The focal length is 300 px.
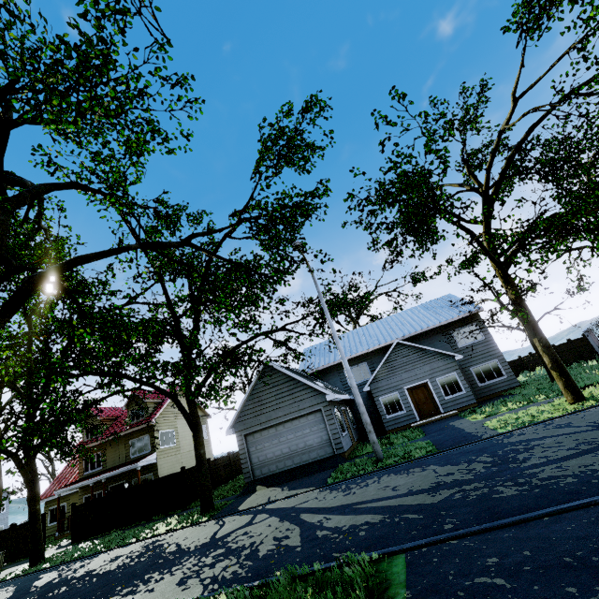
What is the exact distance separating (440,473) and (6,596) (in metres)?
16.2

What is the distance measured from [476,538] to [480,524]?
56 centimetres

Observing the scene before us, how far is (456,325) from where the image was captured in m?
23.7

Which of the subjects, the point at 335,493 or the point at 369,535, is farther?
the point at 335,493

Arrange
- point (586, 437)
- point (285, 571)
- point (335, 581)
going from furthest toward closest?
point (586, 437), point (285, 571), point (335, 581)

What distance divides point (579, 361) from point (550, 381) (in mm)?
7539

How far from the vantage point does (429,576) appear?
12.7 ft

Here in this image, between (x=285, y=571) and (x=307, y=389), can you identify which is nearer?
(x=285, y=571)

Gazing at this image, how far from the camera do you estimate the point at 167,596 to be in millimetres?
6219

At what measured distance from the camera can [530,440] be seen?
870 centimetres

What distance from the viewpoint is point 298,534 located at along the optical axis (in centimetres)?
726

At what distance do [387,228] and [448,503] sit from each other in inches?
483

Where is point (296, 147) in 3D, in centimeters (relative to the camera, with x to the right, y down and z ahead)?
(-15, -697, 1372)

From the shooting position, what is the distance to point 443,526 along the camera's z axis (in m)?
5.27

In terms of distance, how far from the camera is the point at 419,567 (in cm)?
418

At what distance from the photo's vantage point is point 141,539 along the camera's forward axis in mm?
13250

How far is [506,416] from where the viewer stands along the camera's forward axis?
1288cm

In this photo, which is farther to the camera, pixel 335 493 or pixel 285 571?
pixel 335 493

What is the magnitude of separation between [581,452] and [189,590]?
880 centimetres

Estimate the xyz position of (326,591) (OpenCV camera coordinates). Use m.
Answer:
(0.37, 4.05, 4.14)

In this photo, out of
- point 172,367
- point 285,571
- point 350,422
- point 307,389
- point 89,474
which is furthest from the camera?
point 89,474

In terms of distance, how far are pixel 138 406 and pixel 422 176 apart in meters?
25.4

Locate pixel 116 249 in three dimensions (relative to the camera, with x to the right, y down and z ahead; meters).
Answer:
(-6.11, -1.67, 10.01)
